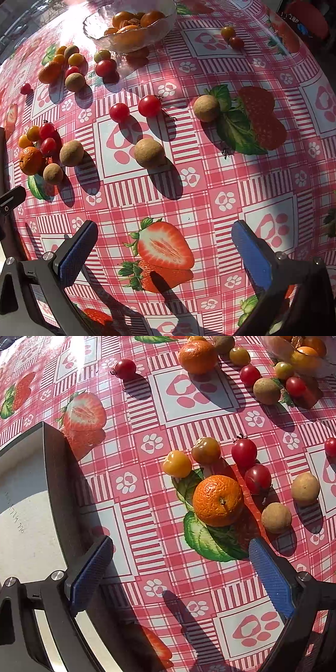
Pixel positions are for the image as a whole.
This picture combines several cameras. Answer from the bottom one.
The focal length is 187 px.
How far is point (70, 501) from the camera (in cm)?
14.7
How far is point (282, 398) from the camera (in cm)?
16.0
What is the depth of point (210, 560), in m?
0.143
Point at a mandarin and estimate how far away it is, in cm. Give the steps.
Pixel: (218, 500)
Edges: (210, 476), (226, 525)
Size in pixels = √((226 − 210)² + (525 − 476)²) = 52 px
Actual size ≈ 3.6 cm
Distance from the camera = focal length × actual size / size in pixels = 187 × 3.6 / 52 = 12.9 cm
